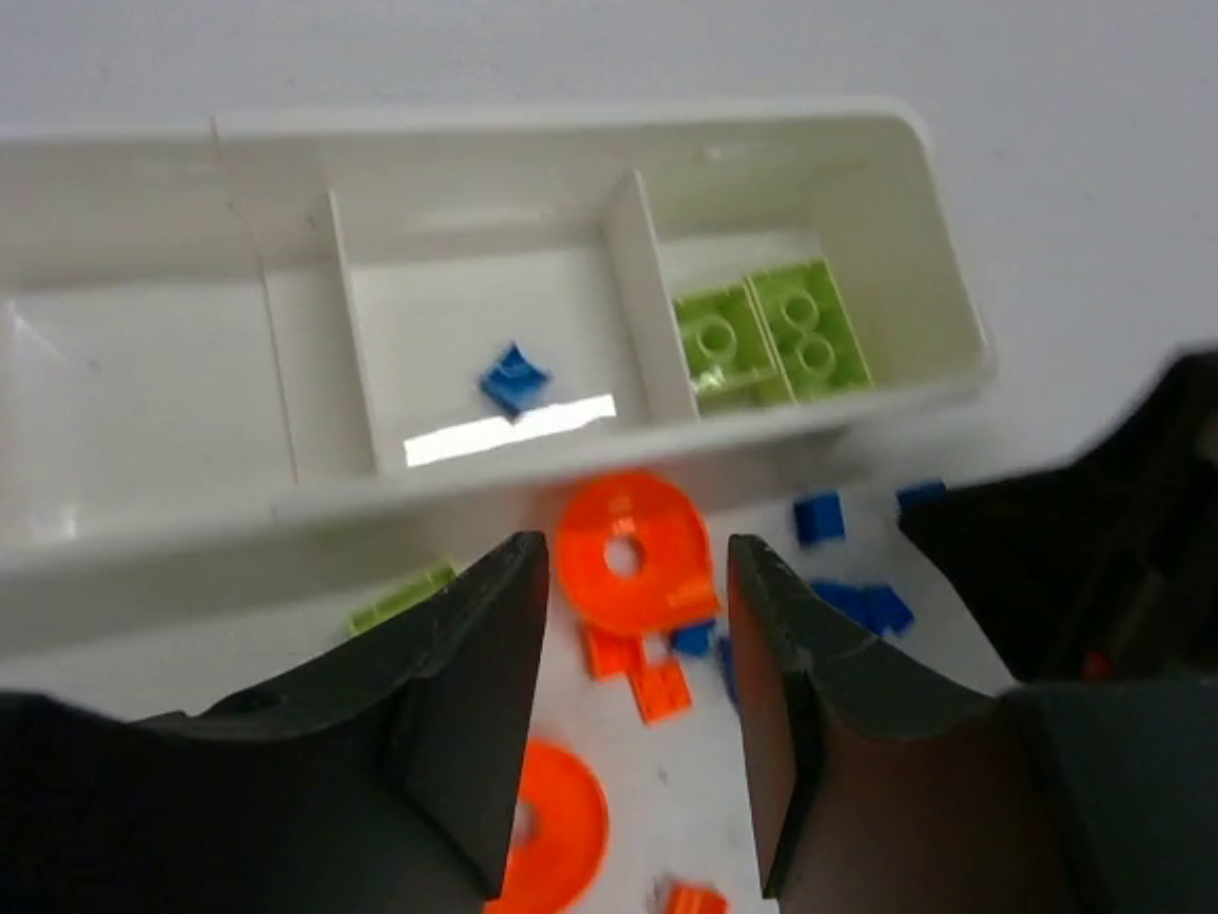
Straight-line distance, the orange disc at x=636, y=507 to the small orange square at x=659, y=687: 6 centimeters.
